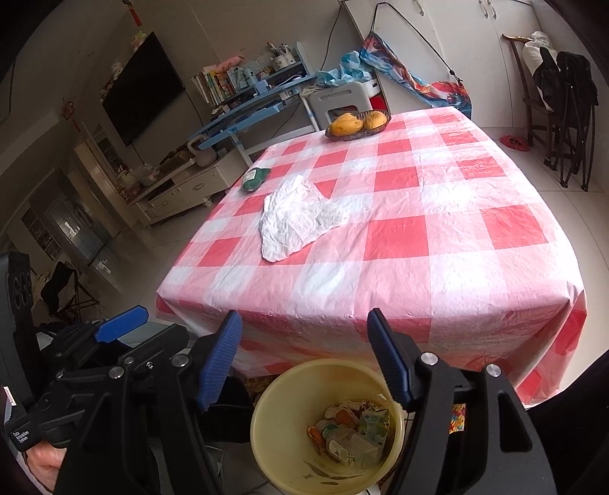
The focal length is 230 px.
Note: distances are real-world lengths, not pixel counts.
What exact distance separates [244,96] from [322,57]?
0.60 m

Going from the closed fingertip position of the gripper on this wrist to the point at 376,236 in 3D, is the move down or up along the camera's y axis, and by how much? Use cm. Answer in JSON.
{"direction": "up", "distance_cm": 5.4}

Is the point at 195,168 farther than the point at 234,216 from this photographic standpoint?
Yes

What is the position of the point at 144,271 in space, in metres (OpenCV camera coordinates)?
(-1.316, 0.129, 1.606)

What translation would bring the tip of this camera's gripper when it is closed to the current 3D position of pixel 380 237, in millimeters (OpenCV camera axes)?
(67, -53, 74)

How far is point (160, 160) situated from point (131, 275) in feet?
4.08

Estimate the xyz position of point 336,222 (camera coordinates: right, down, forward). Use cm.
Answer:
(3.3, -3.4, 24.1)

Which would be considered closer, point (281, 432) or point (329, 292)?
point (329, 292)

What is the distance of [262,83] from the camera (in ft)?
3.22

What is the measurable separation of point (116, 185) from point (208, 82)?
7.008ft

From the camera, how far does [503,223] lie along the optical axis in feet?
0.48

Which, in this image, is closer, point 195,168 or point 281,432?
point 281,432

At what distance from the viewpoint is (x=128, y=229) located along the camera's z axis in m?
3.07

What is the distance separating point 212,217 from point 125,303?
5.478 feet

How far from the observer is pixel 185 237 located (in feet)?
5.26

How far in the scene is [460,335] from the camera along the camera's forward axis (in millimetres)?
144

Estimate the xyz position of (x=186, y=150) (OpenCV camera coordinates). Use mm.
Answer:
(-901, -799, 1500)

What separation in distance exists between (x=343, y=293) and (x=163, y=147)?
2.50m

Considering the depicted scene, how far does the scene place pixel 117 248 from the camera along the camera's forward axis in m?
2.79

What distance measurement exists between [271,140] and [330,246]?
1426mm

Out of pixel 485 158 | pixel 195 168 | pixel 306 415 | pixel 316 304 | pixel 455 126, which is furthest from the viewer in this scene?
pixel 195 168

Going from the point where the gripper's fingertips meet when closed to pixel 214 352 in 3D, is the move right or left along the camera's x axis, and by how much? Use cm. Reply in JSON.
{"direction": "left", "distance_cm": 3.6}

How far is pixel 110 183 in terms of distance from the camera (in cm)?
263.4

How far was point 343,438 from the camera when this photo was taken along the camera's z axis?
0.35m

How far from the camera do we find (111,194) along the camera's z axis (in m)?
2.77

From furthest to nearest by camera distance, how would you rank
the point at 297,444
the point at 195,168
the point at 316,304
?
1. the point at 195,168
2. the point at 297,444
3. the point at 316,304

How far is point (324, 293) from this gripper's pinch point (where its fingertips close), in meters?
0.06
